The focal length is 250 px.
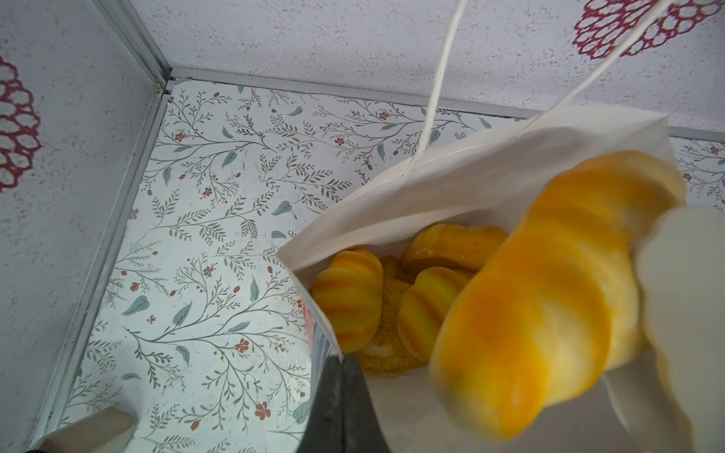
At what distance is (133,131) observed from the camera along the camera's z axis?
0.453m

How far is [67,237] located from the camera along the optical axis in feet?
1.177

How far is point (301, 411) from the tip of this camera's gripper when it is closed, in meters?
0.281

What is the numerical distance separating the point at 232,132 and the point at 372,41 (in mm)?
266

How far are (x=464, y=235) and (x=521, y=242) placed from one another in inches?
4.64

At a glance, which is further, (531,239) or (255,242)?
(255,242)

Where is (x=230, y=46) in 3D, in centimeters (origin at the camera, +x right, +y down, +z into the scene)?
(-18.9, -28.3, 43.4)

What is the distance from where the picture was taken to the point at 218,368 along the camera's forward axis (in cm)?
32.5

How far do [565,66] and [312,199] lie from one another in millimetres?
467

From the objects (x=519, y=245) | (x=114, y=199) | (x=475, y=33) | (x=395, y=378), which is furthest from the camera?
(x=114, y=199)

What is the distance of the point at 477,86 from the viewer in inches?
18.32

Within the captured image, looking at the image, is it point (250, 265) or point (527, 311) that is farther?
point (250, 265)

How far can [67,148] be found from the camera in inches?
13.69

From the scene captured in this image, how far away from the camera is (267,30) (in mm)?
404

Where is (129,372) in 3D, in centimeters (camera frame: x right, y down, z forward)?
(-26.5, 17.4, 31.9)

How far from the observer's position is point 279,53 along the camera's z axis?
0.438 m

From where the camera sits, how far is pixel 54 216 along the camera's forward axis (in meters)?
0.339

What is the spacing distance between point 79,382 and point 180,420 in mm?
135

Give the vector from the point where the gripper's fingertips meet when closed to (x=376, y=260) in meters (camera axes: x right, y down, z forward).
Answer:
(0.029, -0.023, 0.114)

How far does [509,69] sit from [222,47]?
1.616ft

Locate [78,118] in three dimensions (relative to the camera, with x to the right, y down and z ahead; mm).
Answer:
(-370, -140, 358)

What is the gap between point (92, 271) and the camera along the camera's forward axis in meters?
0.389

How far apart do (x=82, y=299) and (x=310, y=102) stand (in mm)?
450

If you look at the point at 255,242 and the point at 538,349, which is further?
the point at 255,242

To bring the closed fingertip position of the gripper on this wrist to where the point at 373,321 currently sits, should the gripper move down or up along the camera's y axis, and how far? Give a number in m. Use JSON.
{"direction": "down", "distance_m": 0.021}

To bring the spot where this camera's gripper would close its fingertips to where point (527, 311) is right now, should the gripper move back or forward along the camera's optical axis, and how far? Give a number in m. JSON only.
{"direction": "back", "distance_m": 0.020}

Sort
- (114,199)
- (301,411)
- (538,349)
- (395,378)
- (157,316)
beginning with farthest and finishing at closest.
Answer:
1. (114,199)
2. (157,316)
3. (301,411)
4. (395,378)
5. (538,349)
